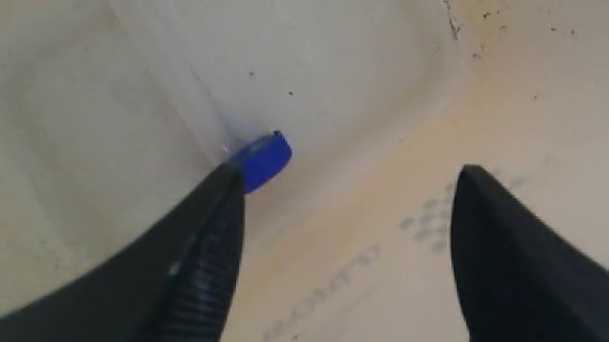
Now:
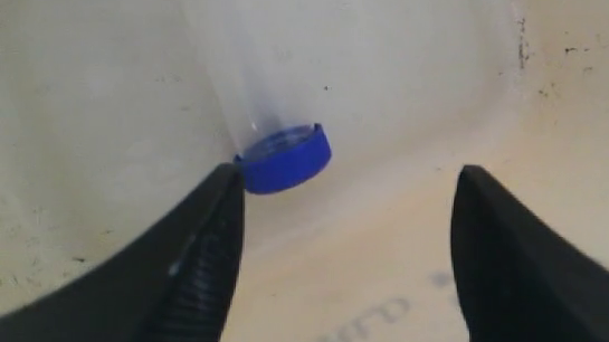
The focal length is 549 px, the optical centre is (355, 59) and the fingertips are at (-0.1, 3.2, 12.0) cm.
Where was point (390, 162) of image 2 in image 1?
[358, 144]
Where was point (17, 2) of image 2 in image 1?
[22, 82]
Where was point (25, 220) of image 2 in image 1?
[66, 253]
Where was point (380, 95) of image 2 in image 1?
[337, 90]
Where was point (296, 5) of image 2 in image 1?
[249, 32]
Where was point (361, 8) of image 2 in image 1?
[305, 22]
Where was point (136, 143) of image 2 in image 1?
[140, 176]
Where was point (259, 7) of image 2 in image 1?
[218, 42]
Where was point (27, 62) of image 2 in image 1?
[40, 126]
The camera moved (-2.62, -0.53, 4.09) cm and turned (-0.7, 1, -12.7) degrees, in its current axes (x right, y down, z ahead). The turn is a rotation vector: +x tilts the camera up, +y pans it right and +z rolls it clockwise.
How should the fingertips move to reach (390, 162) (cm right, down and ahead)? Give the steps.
Same point in image 1: (358, 144)
Lens distortion: small
Corrected for the turn = (358, 144) rotated by (0.7, -1, 12.7) degrees = (331, 135)
Parallax in x = 331 - 390 = -59 px
Pixels from centre = 331 - 355 = -24 px
Depth = (focal length * move right - pixels from centre * move ahead) / parallax = (549 * (-2.62) - (-24) * 4.09) / (-59) = (-1438.38 - (-98.16)) / (-59) = -1340.22 / (-59) = 22.7 cm
Right of the camera = (x - centre x) * depth / focal length = (390 - 355) * 22.7 / 549 = 1.4 cm
Down from the camera = (y - centre y) * depth / focal length = (162 - 59) * 22.7 / 549 = 4.3 cm
Offset = (right, down, depth) - fingertips = (1.4, 4.3, 22.7) - (-0.1, 3.2, 12.0) = (1.5, 1.1, 10.7) cm
Between the fingers? no
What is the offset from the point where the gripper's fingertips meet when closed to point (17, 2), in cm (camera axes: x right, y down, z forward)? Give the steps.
Same point in image 1: (22, 82)
Lens distortion: small
Corrected for the turn = (22, 82) rotated by (0.7, -1, 12.7) degrees = (13, 0)
Parallax in x = 13 - 17 = -4 px, too small to triangulate
Depth: about 18.1 cm
Right of the camera: about -11.0 cm
Down from the camera: about -1.8 cm
Offset = (right, down, depth) - fingertips = (-11.0, -1.8, 18.1) - (-0.1, 3.2, 12.0) = (-10.9, -5.0, 6.1) cm
Between the fingers? no
